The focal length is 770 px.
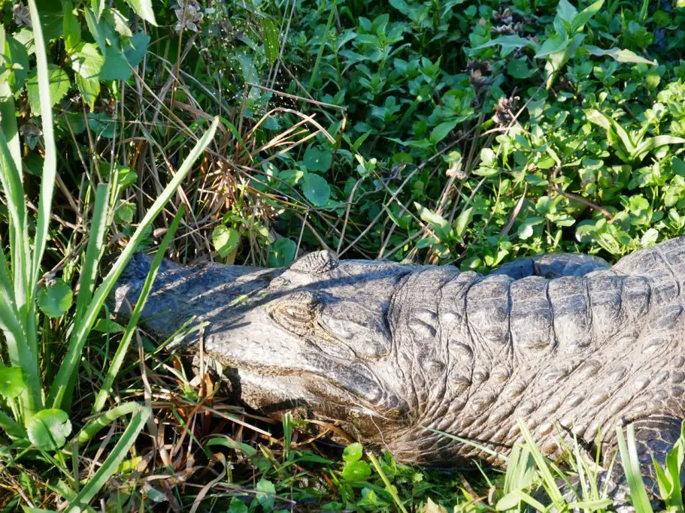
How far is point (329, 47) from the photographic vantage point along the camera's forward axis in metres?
4.25

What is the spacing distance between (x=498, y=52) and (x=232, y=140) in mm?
1772

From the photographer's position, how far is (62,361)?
2.56m

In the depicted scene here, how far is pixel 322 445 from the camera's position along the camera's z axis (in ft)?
9.40

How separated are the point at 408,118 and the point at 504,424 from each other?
1962mm

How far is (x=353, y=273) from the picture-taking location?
3.05 meters

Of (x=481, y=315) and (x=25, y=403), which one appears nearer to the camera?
(x=25, y=403)

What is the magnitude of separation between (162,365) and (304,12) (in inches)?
95.4

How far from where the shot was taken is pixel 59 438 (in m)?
2.27

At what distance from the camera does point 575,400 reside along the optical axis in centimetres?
273

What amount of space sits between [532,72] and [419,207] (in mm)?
1177

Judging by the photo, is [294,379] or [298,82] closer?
[294,379]

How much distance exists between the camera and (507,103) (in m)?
3.97

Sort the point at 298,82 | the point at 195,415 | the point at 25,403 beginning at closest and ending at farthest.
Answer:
the point at 25,403 → the point at 195,415 → the point at 298,82

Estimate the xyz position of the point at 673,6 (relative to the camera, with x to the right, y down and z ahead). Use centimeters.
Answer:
(198, -150, 462)

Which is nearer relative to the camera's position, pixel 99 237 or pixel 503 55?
pixel 99 237

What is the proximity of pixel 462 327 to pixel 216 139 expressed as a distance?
136 centimetres

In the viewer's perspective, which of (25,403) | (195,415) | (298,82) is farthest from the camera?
(298,82)

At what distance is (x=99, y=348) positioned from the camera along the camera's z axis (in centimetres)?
275

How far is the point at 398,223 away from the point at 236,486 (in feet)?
5.32

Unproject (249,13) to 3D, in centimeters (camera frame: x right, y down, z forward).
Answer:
(-42, -109, 343)

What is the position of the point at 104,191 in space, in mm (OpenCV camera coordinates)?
(-707, -192, 2256)

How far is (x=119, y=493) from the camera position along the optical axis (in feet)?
7.67
